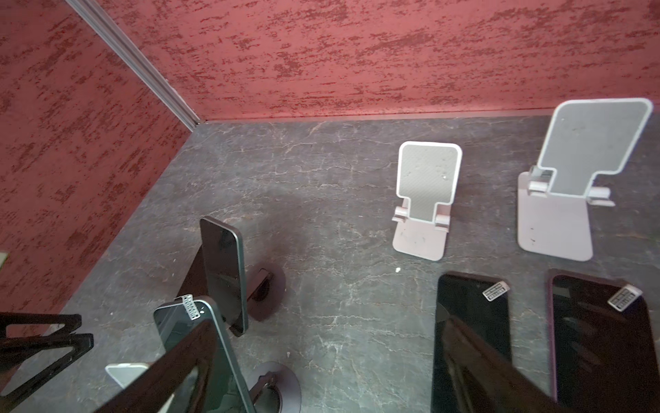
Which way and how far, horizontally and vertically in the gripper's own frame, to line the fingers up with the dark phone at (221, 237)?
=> left 12.2 cm; down 7.3 cm
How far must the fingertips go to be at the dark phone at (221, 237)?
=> 22.0 cm
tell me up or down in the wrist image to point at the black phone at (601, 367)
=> down
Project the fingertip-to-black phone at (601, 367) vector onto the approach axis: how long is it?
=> 6.1 cm
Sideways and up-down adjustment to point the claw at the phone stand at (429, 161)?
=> right 12.3 cm; up 0.5 cm
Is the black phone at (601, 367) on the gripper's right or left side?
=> right
